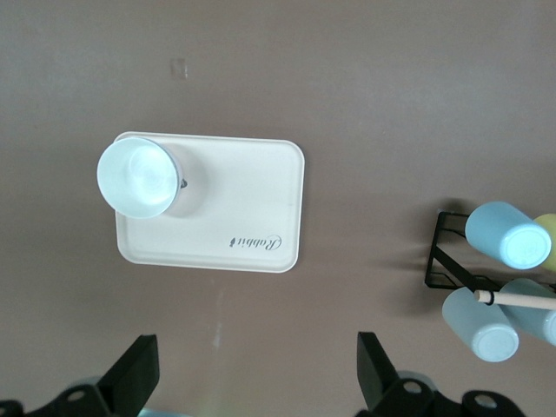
tool-frame up/down offset to the light blue cup at (500, 232) = 0.017 meters up
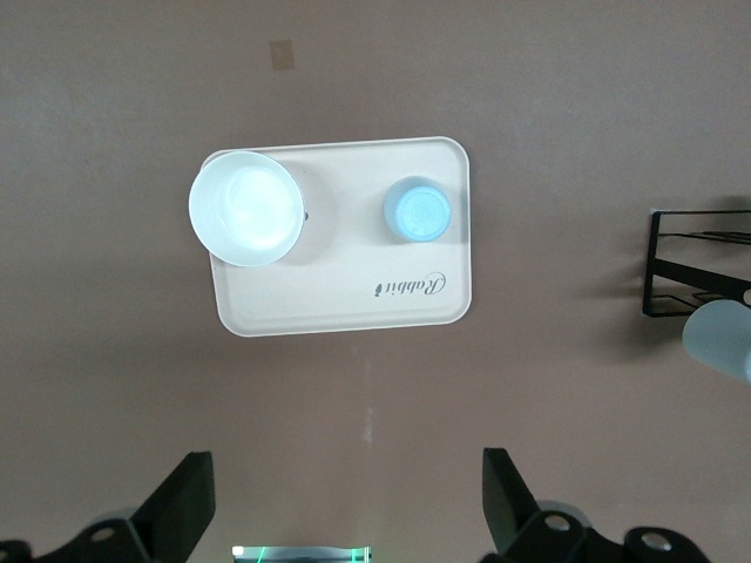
tool-frame up/down offset to the light blue cup at (415, 205) = 0.116 meters up
